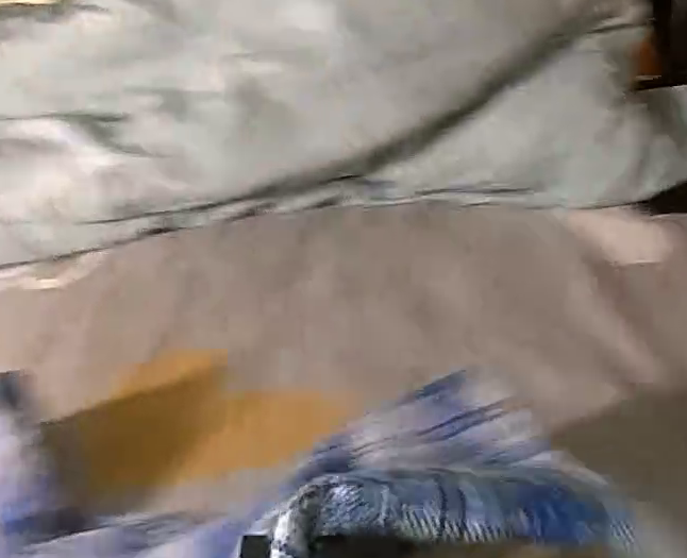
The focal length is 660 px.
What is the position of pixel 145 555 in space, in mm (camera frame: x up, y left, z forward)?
(-109, 79, 236)

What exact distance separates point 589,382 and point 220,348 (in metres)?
0.211

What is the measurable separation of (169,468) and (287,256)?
0.712 ft

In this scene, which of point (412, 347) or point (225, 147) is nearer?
point (412, 347)

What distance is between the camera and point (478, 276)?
40.9 cm

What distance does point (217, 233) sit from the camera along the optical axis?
537mm

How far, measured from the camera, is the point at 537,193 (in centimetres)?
49.7

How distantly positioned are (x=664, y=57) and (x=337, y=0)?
15.28 inches

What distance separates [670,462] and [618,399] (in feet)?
0.160

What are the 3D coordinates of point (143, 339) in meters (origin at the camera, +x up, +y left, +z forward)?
(-0.037, 0.130, 0.409)

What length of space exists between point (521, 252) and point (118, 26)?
1.316 feet

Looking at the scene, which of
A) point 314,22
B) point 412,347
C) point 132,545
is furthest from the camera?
point 314,22

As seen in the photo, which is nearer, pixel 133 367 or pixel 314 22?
pixel 133 367

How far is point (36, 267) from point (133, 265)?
4.05 inches

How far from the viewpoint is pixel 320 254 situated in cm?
47.6

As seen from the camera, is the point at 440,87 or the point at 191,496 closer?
the point at 191,496

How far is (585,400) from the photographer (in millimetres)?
288

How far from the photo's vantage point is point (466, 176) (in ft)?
1.679

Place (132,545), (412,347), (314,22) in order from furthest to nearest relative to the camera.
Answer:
(314,22)
(412,347)
(132,545)

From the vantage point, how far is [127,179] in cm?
50.0

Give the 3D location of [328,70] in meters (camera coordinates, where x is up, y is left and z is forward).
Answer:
(0.158, 0.009, 0.476)

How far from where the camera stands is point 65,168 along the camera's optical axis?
1.640 ft

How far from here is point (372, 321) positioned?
0.384 meters
